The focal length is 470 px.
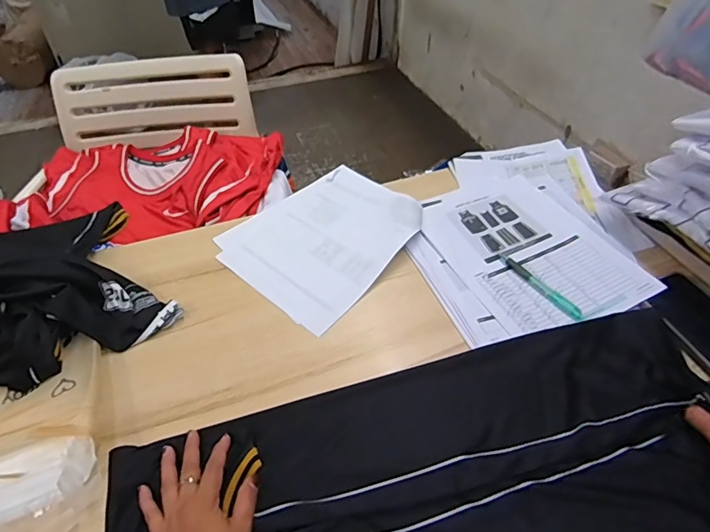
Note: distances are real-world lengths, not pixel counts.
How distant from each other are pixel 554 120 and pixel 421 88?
41.80 inches

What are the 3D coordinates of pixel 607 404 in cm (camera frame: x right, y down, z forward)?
(28.0, 15.5, 55.5)

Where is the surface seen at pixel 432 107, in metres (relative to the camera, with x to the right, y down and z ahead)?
(0.406, -0.843, 2.549)

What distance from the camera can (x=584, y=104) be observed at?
1.600 meters

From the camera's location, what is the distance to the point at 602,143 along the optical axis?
1.588m

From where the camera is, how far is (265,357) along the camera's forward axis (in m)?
0.591

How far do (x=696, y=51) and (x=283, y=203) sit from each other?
2.209 feet

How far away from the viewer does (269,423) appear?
52.3 cm

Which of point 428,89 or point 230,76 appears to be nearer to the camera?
point 230,76

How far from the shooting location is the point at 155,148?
3.366ft

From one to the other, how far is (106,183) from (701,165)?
0.992m

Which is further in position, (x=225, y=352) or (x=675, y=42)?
(x=675, y=42)

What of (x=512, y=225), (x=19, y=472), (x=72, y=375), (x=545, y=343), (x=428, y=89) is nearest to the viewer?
(x=19, y=472)

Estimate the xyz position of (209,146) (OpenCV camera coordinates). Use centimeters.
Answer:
(-30.8, -25.1, 97.1)

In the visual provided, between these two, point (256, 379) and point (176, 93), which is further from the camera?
point (176, 93)

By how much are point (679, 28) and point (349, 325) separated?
0.699 metres

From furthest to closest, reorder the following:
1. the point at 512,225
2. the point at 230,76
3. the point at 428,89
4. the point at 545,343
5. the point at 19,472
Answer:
the point at 428,89
the point at 230,76
the point at 512,225
the point at 545,343
the point at 19,472

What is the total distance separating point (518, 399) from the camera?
0.559m

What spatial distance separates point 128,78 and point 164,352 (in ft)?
2.307

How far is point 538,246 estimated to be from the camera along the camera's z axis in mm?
709

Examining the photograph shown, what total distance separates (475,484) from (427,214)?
0.392 m

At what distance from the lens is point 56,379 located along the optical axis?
0.535m

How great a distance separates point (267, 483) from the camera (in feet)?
1.573
